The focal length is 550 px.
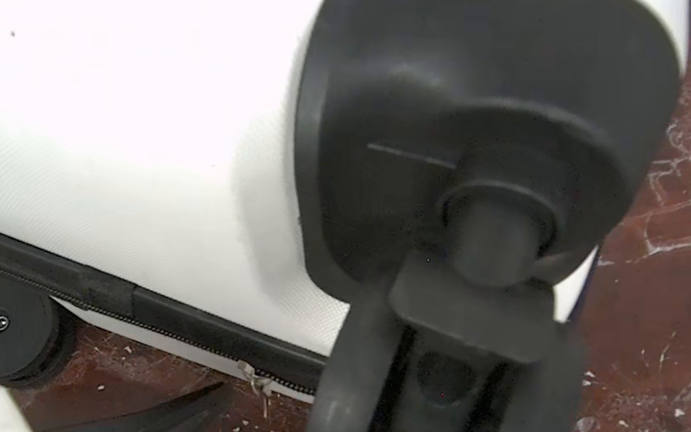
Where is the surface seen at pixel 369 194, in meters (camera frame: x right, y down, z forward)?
(0.005, -0.004, 0.128)

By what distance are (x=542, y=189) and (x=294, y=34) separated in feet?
0.190

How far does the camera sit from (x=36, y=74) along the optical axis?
12.4cm

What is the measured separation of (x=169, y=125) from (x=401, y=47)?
49mm

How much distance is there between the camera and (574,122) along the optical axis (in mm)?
111

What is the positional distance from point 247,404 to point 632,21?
0.249m

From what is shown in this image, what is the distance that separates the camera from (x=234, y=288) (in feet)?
0.527

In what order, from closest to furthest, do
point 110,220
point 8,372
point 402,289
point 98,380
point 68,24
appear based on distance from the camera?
point 402,289 < point 68,24 < point 110,220 < point 8,372 < point 98,380

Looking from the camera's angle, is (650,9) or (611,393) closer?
(650,9)

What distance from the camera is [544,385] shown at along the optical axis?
99 mm

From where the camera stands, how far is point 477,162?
116 mm

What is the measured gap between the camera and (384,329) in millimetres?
105

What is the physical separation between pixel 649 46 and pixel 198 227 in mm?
101

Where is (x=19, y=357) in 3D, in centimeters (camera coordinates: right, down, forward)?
(-17.3, 7.0, 26.8)

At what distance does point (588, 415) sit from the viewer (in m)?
0.301

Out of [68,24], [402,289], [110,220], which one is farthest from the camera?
[110,220]

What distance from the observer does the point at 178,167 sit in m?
0.122

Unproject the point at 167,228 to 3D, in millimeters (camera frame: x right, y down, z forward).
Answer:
(-48, 4, 143)

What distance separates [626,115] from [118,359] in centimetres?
28.7

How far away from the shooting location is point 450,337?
0.329ft

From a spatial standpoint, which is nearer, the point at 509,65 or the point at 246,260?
the point at 509,65

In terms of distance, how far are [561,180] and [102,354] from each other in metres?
0.283

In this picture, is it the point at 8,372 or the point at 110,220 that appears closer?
the point at 110,220
